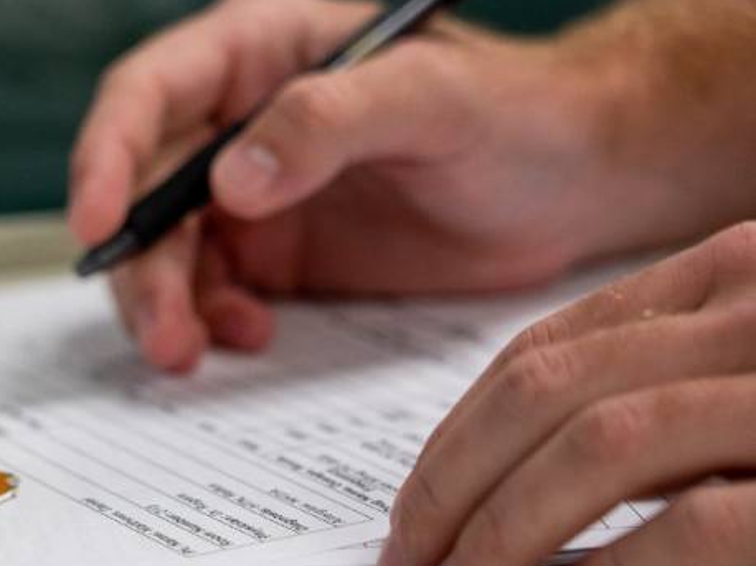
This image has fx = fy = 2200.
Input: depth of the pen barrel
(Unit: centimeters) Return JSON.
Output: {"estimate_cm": 42.3}
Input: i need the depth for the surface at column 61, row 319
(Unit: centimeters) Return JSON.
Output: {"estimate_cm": 44.5}
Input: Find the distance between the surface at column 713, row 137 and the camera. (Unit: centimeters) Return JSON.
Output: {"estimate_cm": 45.0}
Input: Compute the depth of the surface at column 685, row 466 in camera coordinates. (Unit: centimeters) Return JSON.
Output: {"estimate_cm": 30.3}
